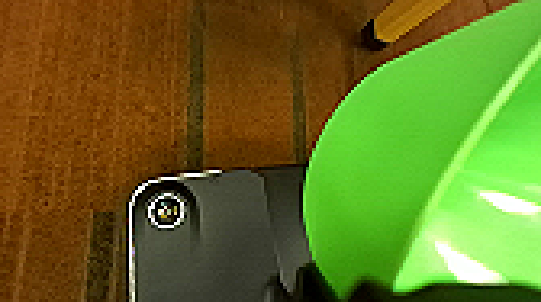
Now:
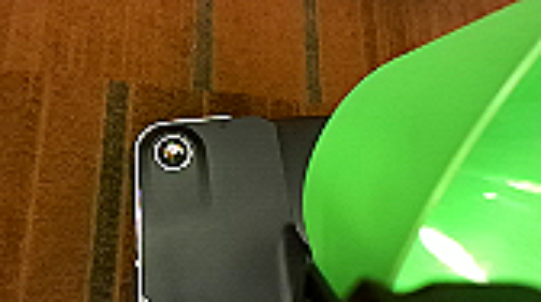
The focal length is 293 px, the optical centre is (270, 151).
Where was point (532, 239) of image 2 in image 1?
out of view
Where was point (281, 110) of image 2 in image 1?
[263, 147]
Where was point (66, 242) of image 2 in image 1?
[44, 286]
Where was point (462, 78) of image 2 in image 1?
on the gripper
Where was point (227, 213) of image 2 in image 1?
[217, 267]
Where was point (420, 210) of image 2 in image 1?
on the gripper
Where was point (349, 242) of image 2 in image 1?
on the gripper
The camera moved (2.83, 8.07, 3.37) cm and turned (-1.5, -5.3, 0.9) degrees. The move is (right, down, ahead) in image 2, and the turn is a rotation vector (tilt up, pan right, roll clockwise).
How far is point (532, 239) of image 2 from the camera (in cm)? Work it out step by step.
In image 1: out of view, so can't triangulate
Estimated depth ≈ 15.7 cm
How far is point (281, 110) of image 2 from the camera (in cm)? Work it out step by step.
In image 1: (263, 147)
Lens distortion: small
Corrected for the turn = (263, 147) rotated by (1.5, 5.3, -0.9) degrees = (290, 139)
Shift in y = 139 - 110 = 29 px
Pixels from centre = 139 - 151 = -12 px
Depth = (focal length * move down - pixels from centre * move ahead) / shift = (293 * 8.07 - (-12) * 3.37) / 29 = (2364.51 - (-40.44)) / 29 = 2404.95 / 29 = 82.9 cm
